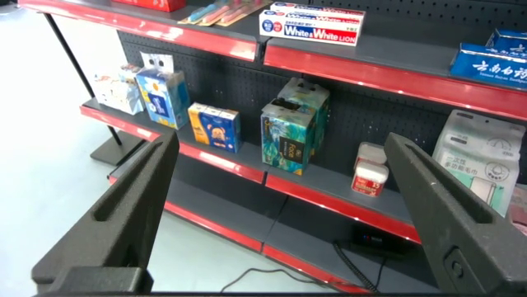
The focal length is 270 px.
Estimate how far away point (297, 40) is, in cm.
55.2
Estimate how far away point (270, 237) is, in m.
1.021
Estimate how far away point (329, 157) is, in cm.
84.7
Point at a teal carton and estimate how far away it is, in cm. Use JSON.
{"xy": [288, 124], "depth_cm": 68.7}
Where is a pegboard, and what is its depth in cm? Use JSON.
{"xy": [502, 13], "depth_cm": 57.5}
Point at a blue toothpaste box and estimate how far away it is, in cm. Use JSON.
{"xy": [507, 40], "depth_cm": 46.5}
